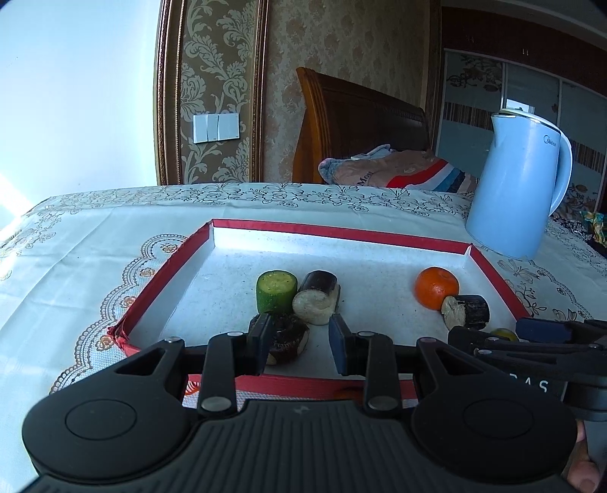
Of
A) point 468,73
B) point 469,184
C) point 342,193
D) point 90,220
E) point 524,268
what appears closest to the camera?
point 524,268

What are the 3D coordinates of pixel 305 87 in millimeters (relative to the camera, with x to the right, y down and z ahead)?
(25, -690, 1051)

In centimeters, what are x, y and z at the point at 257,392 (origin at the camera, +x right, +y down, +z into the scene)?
(-2.7, 8.8, 16.2)

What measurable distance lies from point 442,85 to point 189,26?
10.709 ft

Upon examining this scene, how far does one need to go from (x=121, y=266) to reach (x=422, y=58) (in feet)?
9.49

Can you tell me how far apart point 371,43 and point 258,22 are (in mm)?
994

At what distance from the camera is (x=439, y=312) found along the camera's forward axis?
0.24m

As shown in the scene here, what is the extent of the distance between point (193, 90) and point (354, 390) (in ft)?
2.85

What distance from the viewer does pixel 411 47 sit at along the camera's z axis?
1803mm

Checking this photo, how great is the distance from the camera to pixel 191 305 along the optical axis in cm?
23.3

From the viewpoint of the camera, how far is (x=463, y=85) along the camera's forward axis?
2.65 metres

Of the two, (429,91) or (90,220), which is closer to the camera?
(90,220)

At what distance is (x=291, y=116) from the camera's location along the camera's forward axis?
112.7 cm

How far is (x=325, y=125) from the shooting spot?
1.12 meters

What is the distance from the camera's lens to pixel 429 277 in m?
0.24

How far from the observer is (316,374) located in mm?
181

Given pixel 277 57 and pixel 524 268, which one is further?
pixel 277 57

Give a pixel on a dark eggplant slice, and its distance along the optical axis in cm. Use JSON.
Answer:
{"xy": [288, 336], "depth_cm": 18.2}
